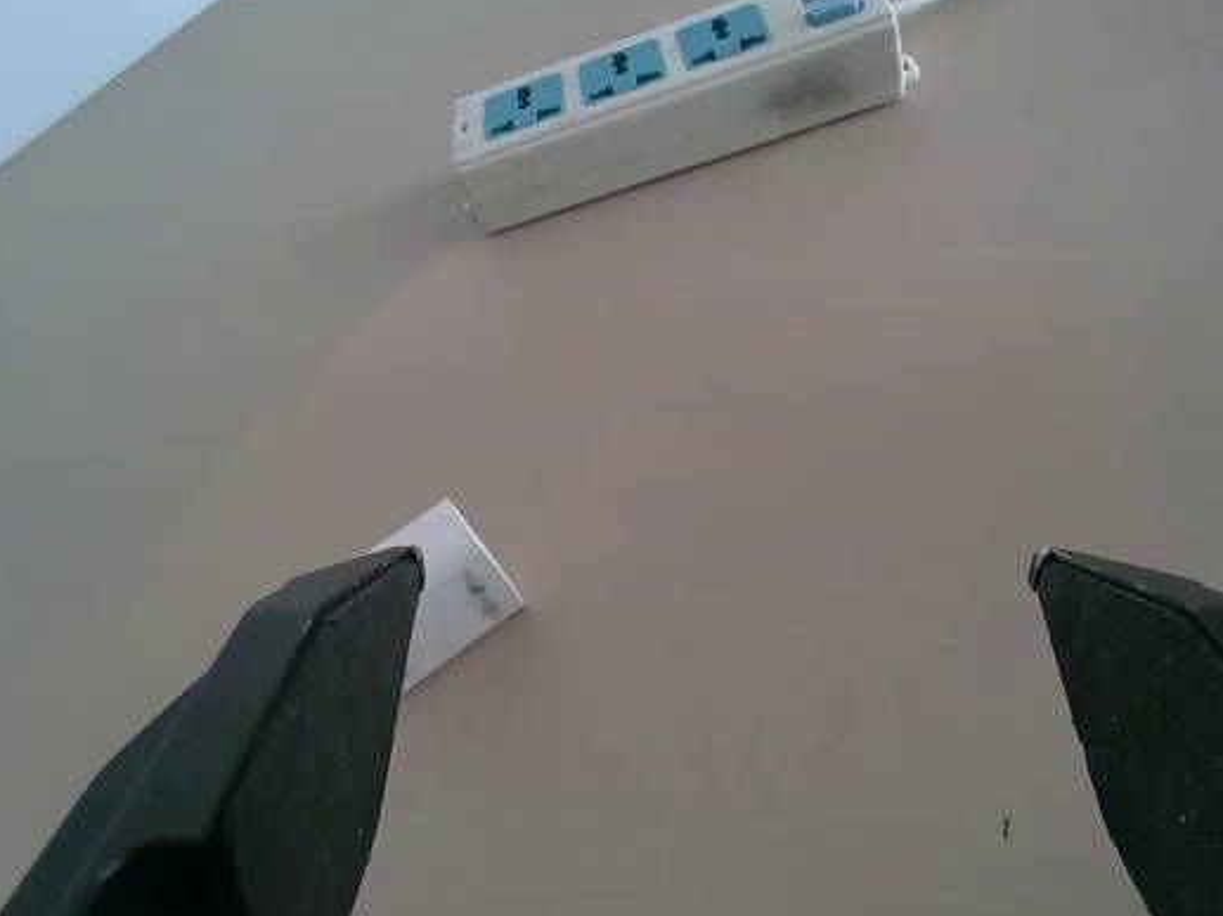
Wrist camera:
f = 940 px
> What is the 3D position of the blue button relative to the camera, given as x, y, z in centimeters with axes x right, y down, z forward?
(7.3, -18.5, 34.3)
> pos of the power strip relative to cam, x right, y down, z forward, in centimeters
(5.9, -16.8, 34.6)
